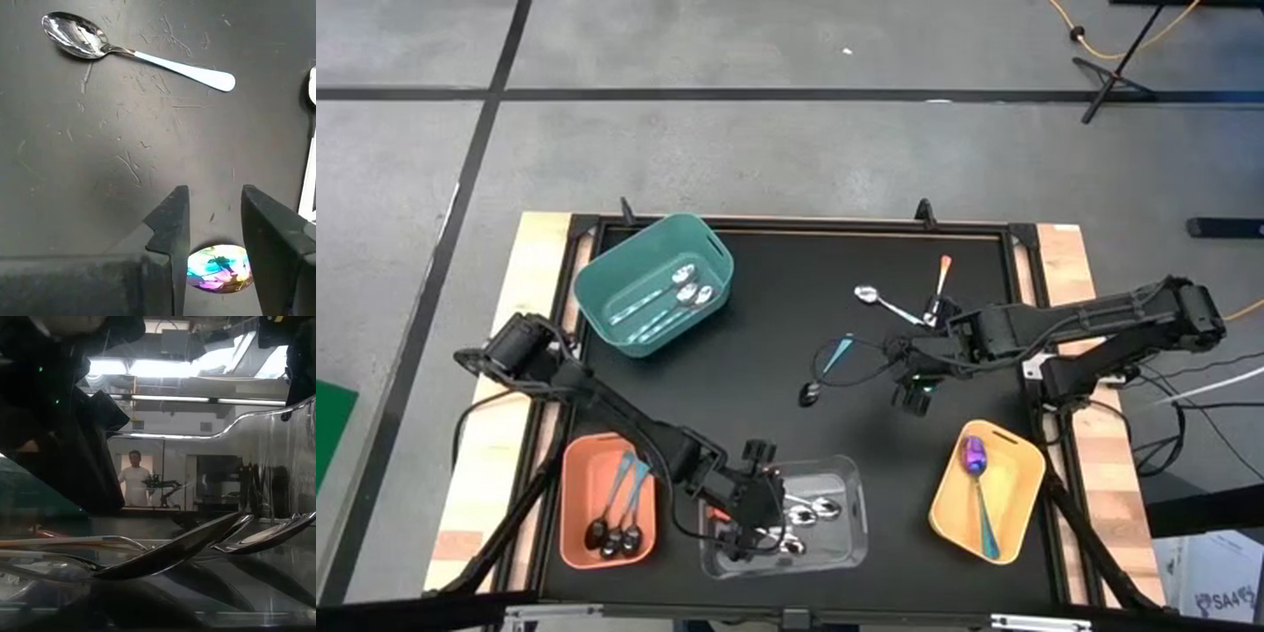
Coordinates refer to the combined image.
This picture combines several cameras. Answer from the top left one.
The iridescent spoon bowl seen at 220,265 is at a depth of 24.9 cm.
The picture puts the spot at pixel 211,249 at a depth of 25.1 cm.
Comparing how far the spot at pixel 182,215 and the spot at pixel 266,169 are from the camera, the nearer is the spot at pixel 182,215.
The Euclidean distance from the spot at pixel 229,295 to the iridescent spoon bowl seen at 220,265 measures 3.4 cm.
The distance from the camera to the spot at pixel 9,50 comes out to 25.0 cm.
By my estimate, the spot at pixel 278,109 is 27.3 cm from the camera.
The distance between the lens and the spot at pixel 229,295 is 25.6 cm.
